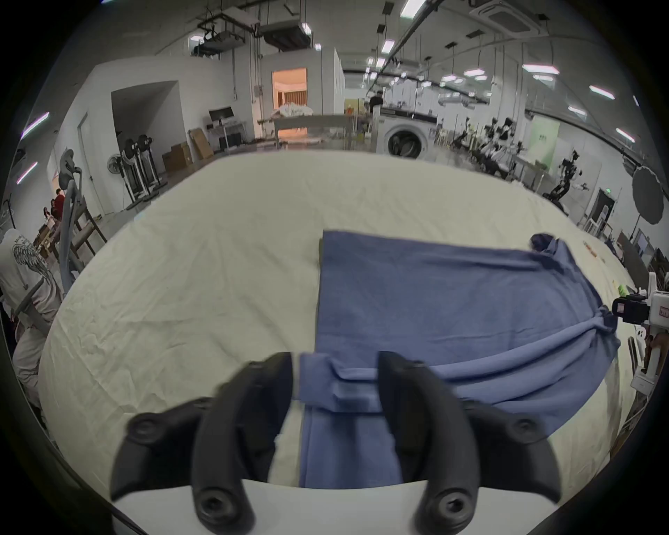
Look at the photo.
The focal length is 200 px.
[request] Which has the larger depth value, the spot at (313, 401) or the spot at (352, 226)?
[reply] The spot at (352, 226) is further.
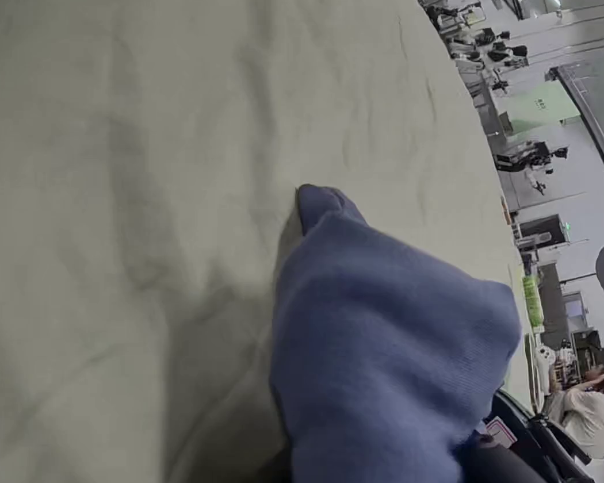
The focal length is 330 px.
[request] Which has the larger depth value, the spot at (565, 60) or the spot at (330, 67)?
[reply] The spot at (565, 60) is further.
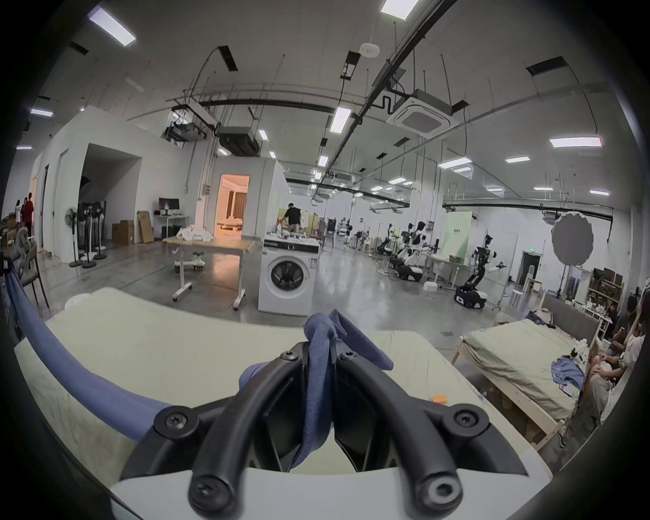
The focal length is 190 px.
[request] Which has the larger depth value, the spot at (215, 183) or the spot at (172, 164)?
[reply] The spot at (215, 183) is further.
